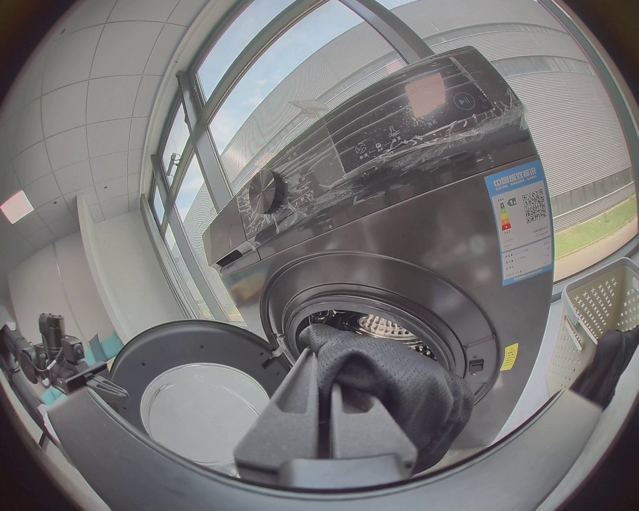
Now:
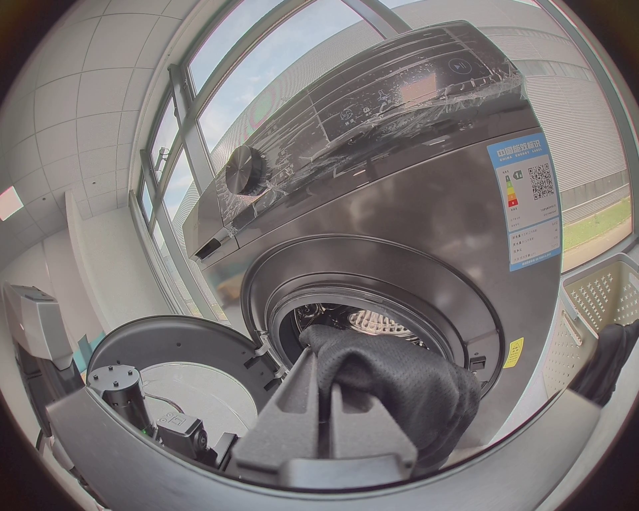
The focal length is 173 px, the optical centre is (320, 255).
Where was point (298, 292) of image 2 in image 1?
[315, 300]
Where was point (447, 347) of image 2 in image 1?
[448, 350]
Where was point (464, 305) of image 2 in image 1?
[463, 314]
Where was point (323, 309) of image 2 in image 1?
[335, 313]
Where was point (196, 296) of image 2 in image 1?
[207, 297]
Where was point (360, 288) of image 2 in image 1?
[371, 297]
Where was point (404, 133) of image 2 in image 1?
[411, 166]
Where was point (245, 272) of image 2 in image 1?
[265, 281]
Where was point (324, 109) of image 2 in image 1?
[340, 141]
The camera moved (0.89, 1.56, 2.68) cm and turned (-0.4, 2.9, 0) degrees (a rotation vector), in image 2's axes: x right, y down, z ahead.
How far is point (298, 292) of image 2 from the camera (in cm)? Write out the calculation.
Same point in image 1: (315, 300)
Lens distortion: small
Corrected for the turn = (315, 300) rotated by (0.4, -2.9, 0) degrees = (306, 299)
Parallax in x = 306 - 298 = 8 px, too small to triangulate
Depth ≈ 23.4 cm
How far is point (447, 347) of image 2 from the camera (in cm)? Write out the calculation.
Same point in image 1: (448, 350)
Lens distortion: too large to triangulate
Depth ≈ 16.3 cm
